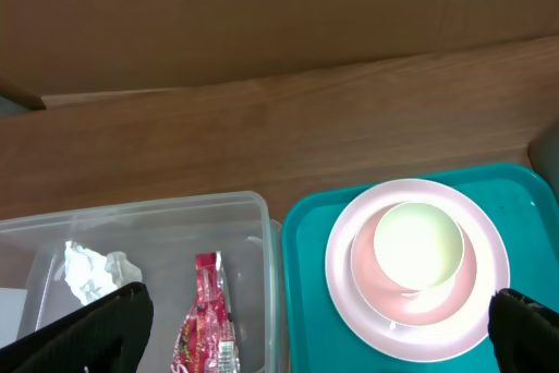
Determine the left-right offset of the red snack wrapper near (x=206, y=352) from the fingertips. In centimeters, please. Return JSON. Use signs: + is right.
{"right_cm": -11.8}

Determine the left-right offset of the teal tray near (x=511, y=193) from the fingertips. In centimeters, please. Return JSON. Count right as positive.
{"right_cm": 21.5}

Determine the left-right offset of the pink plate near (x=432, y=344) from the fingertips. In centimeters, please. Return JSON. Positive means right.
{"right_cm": 10.7}

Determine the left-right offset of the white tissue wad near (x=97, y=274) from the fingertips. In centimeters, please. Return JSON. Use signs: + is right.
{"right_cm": -23.2}

